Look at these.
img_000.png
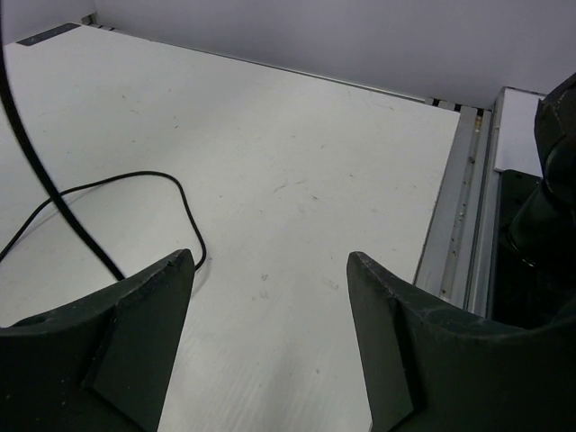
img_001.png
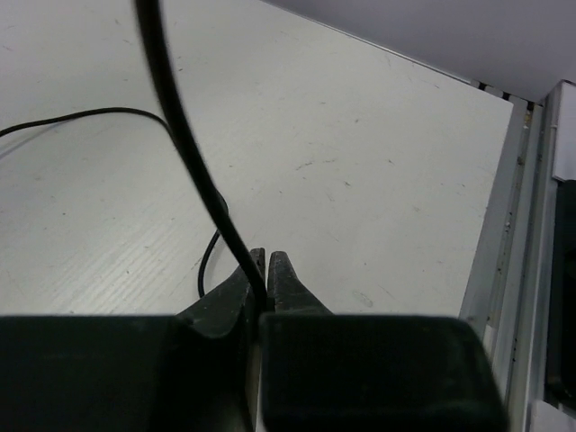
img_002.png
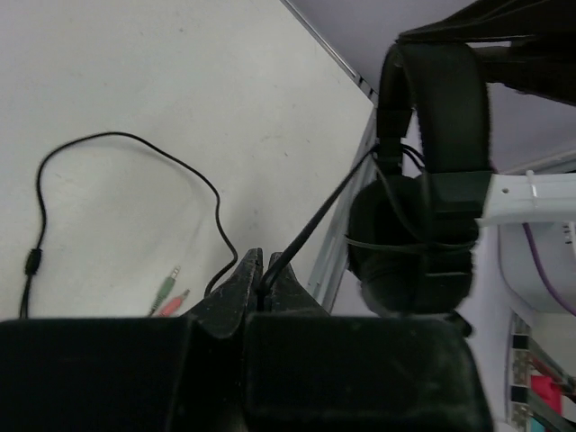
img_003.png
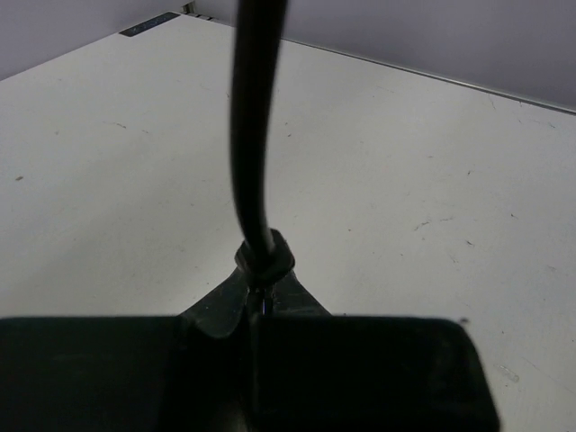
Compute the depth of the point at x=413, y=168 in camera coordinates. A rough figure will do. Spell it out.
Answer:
Three hundred twenty-five millimetres
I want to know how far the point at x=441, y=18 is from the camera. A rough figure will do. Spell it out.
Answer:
Four hundred forty-four millimetres
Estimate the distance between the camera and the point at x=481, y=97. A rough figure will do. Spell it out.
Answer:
Three hundred ninety-nine millimetres
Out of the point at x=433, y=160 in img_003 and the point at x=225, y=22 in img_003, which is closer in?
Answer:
The point at x=433, y=160 in img_003
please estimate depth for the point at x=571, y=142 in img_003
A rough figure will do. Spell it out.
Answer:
Three hundred forty millimetres
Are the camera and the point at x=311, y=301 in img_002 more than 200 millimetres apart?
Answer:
No
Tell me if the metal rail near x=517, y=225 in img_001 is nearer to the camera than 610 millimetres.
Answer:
Yes
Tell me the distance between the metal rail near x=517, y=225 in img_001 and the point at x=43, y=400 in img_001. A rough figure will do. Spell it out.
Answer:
Three hundred thirty-three millimetres
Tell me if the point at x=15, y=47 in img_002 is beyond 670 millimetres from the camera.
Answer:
No
